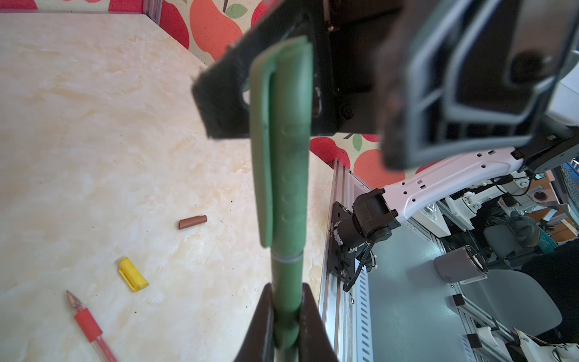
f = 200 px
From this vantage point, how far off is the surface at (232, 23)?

23.2 in

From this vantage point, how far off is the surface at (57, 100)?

12.2 in

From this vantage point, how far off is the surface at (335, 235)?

18.7 in

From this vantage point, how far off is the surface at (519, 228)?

81.3 in

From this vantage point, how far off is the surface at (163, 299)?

9.8 in

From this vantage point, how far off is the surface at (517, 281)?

42.8 in

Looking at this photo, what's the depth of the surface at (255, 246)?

14.1 in

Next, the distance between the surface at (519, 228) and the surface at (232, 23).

121.3 in

